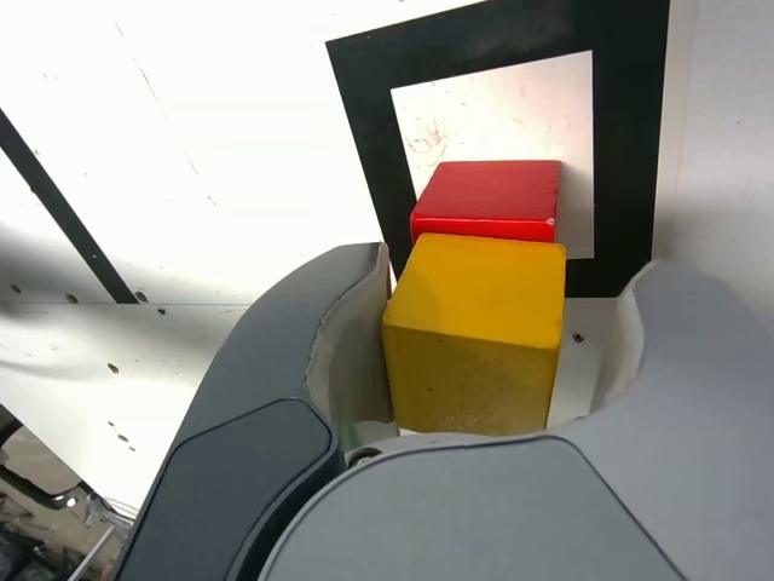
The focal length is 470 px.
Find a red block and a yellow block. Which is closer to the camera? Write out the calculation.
Red block: at (495, 195), depth ≈ 14.0 cm
Yellow block: at (466, 320), depth ≈ 10.7 cm
Depths: 10.7 < 14.0
Closer: yellow block
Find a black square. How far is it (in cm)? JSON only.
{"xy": [623, 145], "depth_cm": 14.4}
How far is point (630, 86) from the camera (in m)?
0.13
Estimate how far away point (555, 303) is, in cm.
10.7
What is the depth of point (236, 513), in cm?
6.0
